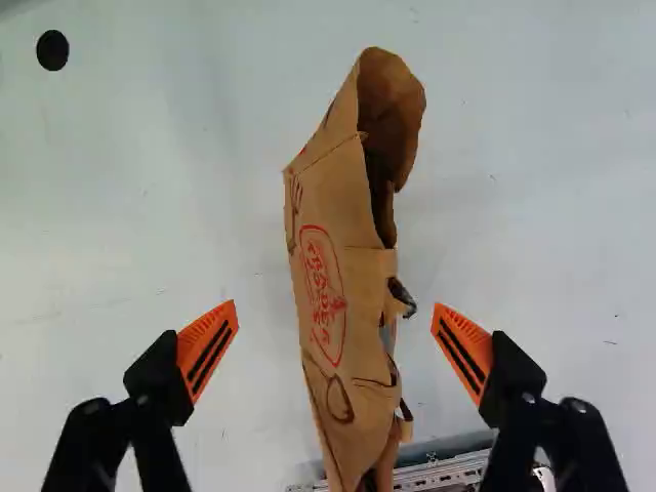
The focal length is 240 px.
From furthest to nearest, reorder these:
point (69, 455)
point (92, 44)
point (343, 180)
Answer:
point (92, 44) > point (343, 180) > point (69, 455)

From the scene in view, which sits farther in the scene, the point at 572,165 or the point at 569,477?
the point at 572,165

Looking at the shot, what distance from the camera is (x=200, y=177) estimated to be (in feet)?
1.53

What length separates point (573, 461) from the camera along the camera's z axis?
0.09 m

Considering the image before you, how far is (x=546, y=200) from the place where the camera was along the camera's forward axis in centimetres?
45.7

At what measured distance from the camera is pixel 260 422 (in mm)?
562

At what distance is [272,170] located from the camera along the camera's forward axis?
459 mm

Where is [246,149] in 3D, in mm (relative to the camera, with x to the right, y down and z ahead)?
(-169, -198, 454)

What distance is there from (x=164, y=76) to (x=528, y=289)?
2.636 feet

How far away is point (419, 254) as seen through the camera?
1.578 ft

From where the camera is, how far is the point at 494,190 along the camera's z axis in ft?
1.50

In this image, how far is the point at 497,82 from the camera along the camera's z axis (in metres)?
0.42

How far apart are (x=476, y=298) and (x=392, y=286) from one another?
1.327 ft

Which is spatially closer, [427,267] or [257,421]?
[427,267]

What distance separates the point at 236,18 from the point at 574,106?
0.62 m

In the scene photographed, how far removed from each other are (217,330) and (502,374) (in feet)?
0.51

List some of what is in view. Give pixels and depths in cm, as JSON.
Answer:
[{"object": "brown paper bag", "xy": [343, 297], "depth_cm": 22.1}]

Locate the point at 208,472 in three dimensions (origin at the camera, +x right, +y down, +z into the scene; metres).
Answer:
(-0.318, 0.533, 0.594)
